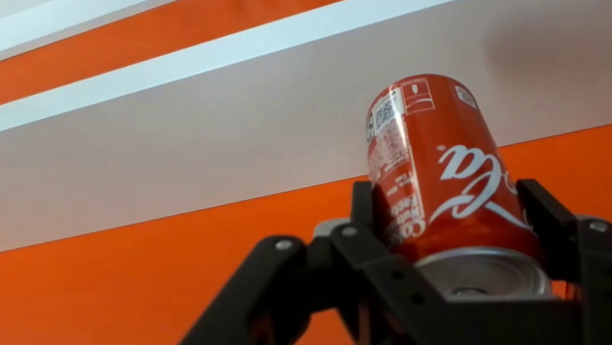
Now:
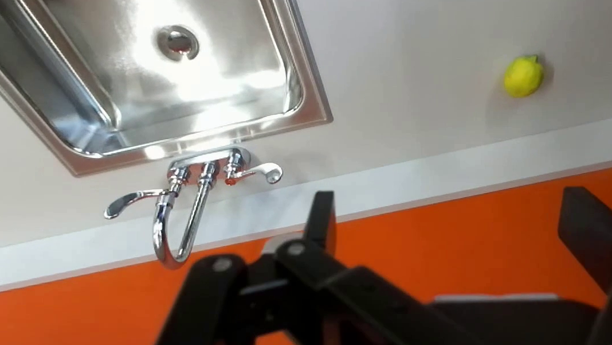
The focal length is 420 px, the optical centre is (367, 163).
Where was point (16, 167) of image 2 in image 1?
out of view
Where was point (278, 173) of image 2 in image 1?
out of view
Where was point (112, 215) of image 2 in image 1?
out of view
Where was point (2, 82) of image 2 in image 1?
out of view
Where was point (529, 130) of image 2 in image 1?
out of view
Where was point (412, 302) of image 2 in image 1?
on the gripper
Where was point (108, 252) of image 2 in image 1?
[115, 2]
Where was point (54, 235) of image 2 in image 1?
out of view
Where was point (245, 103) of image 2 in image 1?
out of view
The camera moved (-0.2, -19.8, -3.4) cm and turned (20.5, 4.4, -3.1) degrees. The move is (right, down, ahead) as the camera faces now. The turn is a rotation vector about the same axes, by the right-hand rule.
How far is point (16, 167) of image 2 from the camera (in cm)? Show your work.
In image 1: out of view, so can't triangulate
Estimated depth ≈ 72.7 cm
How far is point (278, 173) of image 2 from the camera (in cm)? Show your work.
In image 1: out of view, so can't triangulate
Estimated depth ≈ 68.4 cm
